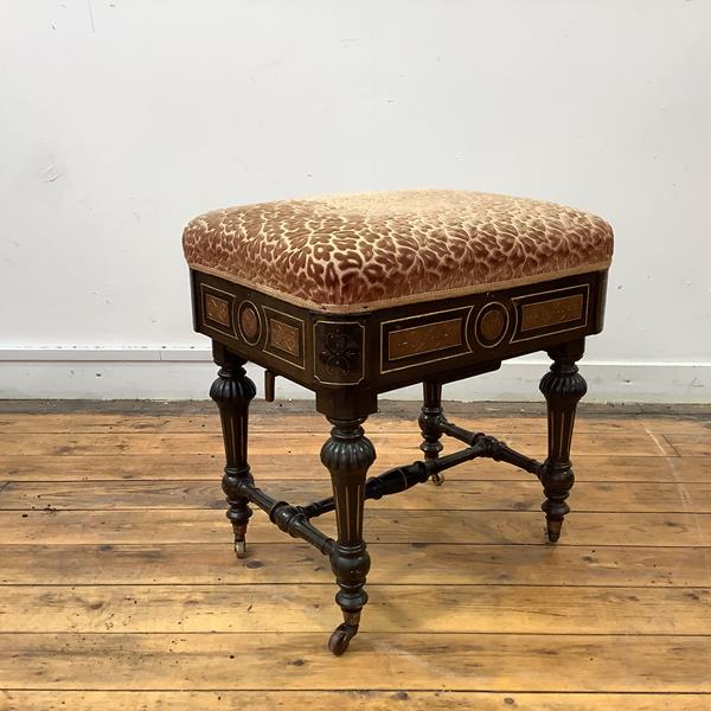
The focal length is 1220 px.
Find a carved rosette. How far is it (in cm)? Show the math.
Position in the image: (339, 352)
Opposite edges: (338, 321), (339, 384)
Apparent span = √((339 − 338)² + (384 − 321)²) = 63 px
Real span ≈ 7.8 cm
Depth = focal length × real span / apparent span = 1220 × 7.8 / 63 = 151.0 cm
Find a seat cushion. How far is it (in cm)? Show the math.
Position in the image: (396, 247)
Opposite edges: (186, 250), (609, 239)
Apparent span = √((609 − 186)² + (250 − 239)²) = 423 px
Real span ≈ 55.7 cm
Depth = focal length × real span / apparent span = 1220 × 55.7 / 423 = 160.6 cm
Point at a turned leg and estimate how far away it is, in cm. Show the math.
Position in the image: (350, 521)
Opposite edges: (347, 420), (347, 647)
Apparent span = 647 − 420 = 227 px
Real span ≈ 30.5 cm
Depth = focal length × real span / apparent span = 1220 × 30.5 / 227 = 163.9 cm
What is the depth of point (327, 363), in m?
1.53
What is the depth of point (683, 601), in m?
1.83
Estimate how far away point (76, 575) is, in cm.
189.6
